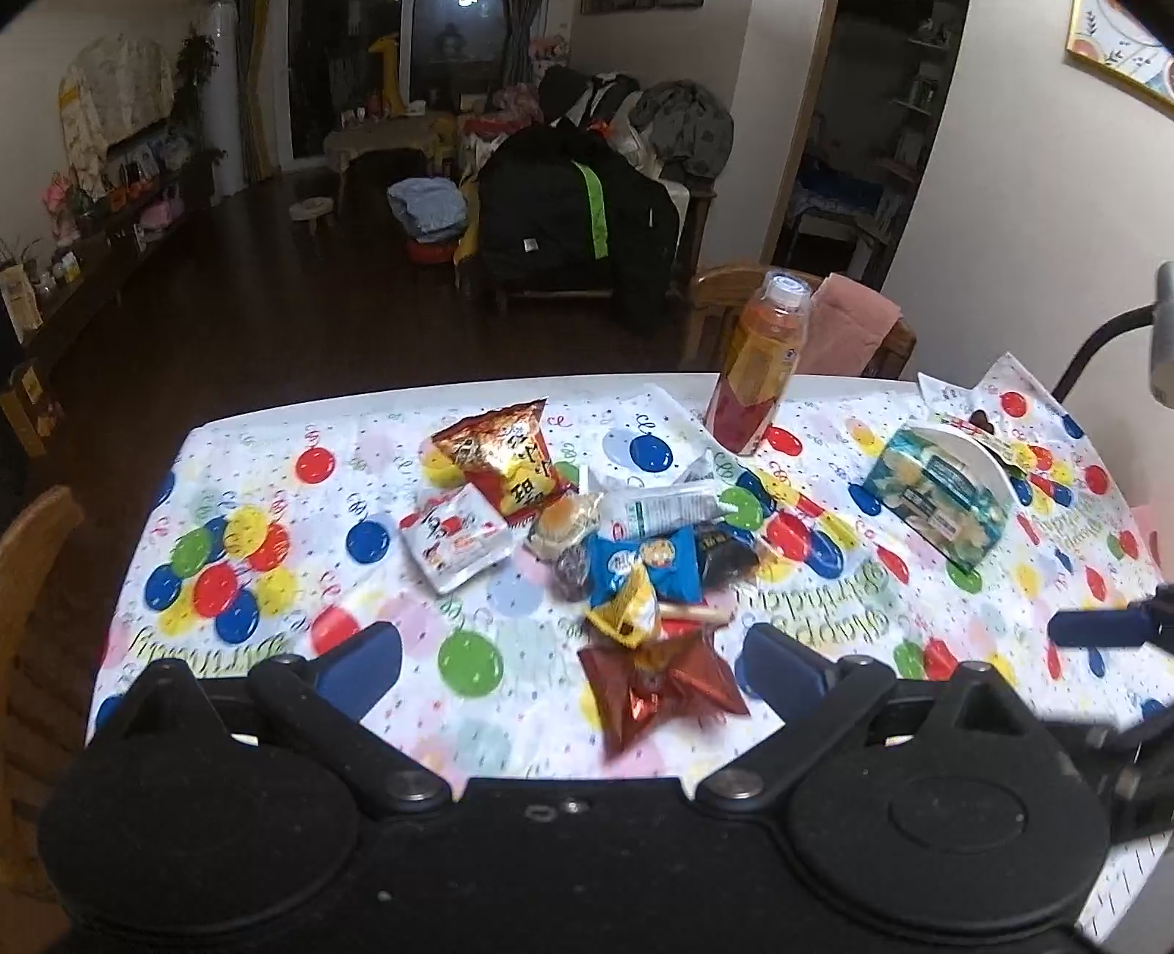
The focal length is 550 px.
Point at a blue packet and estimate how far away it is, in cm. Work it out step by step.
Pixel: (670, 558)
Endpoints: (590, 570), (697, 564)
Span in the image = sqrt((697 - 590)^2 + (570 - 564)^2) = 107 px
Actual span ≈ 8.1 cm
Depth = focal length * actual span / span in the image = 550 * 8.1 / 107 = 41.6 cm
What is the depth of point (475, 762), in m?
0.320
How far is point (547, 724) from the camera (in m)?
0.344
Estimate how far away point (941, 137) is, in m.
0.812
